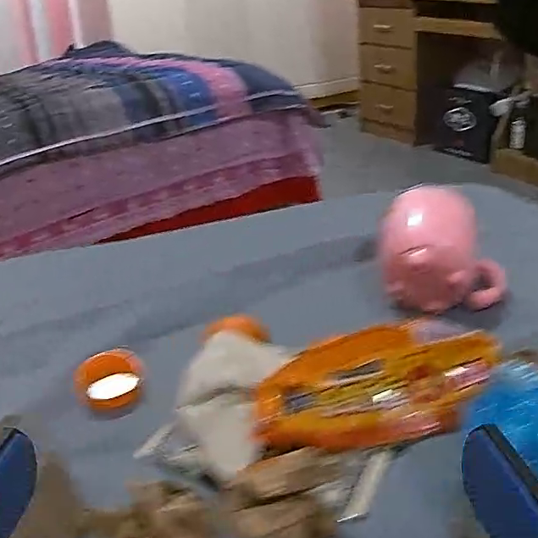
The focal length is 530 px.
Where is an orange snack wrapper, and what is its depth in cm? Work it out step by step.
Position in the image: (374, 396)
Edges: (371, 326), (383, 448)
Span in pixels = sqrt((383 - 371)^2 + (448 - 326)^2) = 123 px
Physical span ≈ 6.6 cm
Distance from the camera = focal length * physical span / span in pixels = 530 * 6.6 / 123 = 28.4 cm
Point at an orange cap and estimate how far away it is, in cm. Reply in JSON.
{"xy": [111, 379], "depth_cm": 32.5}
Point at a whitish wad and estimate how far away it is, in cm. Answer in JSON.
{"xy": [221, 391], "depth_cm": 27.9}
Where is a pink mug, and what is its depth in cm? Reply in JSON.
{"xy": [433, 264], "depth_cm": 33.6}
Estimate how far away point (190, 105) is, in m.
1.187
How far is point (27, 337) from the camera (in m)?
0.374
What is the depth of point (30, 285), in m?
0.438
